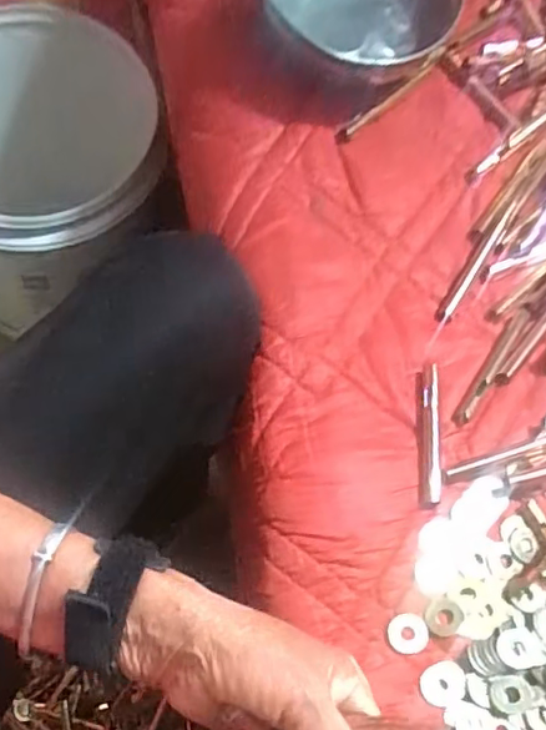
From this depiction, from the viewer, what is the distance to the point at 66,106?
3.079 feet

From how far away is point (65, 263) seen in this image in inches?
30.38

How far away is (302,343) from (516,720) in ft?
0.83

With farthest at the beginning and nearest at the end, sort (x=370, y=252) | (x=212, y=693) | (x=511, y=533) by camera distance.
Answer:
(x=370, y=252)
(x=511, y=533)
(x=212, y=693)

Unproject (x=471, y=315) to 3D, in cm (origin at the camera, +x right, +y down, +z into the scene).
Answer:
(12.7, -2.6, 49.7)

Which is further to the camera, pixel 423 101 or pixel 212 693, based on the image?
pixel 423 101

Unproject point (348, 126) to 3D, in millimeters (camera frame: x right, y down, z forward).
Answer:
(48, -154, 550)

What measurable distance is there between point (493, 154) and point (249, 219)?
0.585 feet

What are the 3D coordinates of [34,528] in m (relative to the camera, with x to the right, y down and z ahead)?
(-0.113, 0.077, 0.319)

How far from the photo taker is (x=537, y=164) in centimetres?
55.7

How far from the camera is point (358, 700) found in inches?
12.05

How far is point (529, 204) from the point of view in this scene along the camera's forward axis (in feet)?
1.75

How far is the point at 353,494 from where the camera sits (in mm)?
419

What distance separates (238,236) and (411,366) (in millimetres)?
146

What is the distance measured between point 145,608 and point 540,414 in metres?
0.29

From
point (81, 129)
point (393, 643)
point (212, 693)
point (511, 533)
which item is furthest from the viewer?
point (81, 129)

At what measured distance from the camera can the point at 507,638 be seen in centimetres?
38.7

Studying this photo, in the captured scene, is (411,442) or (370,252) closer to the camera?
(411,442)

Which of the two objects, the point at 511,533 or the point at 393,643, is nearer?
the point at 393,643

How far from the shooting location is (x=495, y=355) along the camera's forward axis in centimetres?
48.7

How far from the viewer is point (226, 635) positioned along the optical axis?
29.4 centimetres

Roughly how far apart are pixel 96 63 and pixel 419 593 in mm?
738

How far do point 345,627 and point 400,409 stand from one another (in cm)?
14.0
